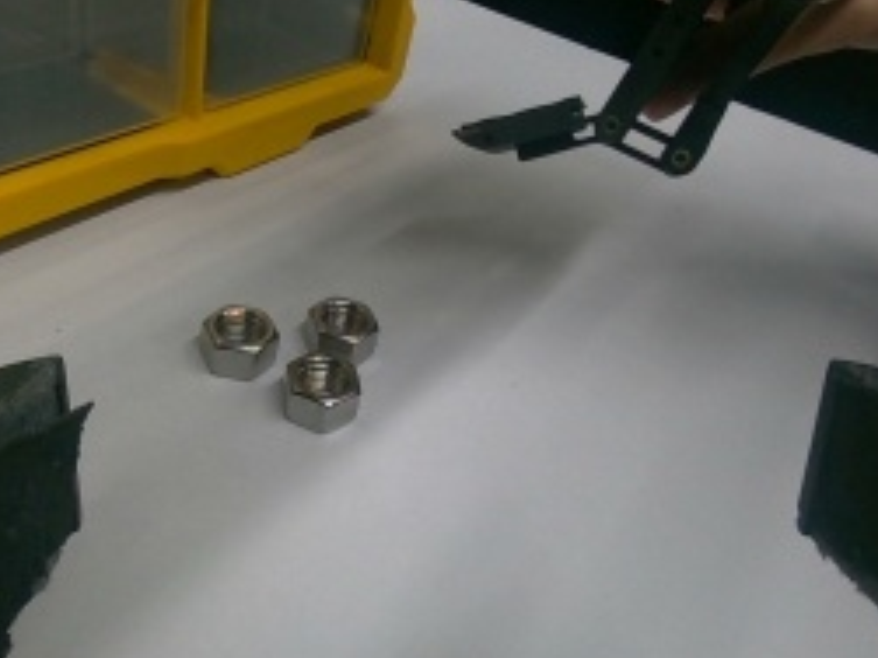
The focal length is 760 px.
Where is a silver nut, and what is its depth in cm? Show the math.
Pixel: (341, 327)
Edges: (310, 318), (377, 339)
Size in the image = sqrt((377 - 310)^2 + (339 - 318)^2) = 70 px
True size: about 2.2 cm
Distance from the camera = focal length * true size / size in the image = 760 * 2.2 / 70 = 23.9 cm
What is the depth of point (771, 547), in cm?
22.1
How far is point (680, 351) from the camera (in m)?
0.287
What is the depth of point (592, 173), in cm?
39.3
